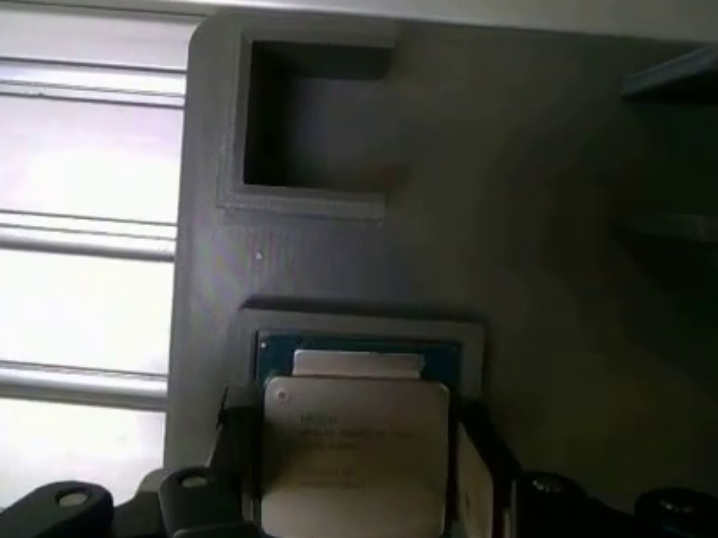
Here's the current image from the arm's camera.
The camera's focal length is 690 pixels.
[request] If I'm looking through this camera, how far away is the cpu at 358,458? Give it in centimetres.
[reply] 16.0 centimetres
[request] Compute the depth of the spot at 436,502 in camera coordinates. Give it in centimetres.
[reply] 16.3 centimetres
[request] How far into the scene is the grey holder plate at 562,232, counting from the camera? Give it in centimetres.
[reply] 17.5 centimetres
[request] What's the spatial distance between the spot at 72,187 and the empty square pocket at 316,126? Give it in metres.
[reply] 0.065 metres
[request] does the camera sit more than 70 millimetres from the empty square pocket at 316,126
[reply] yes
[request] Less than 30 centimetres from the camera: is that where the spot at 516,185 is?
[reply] yes
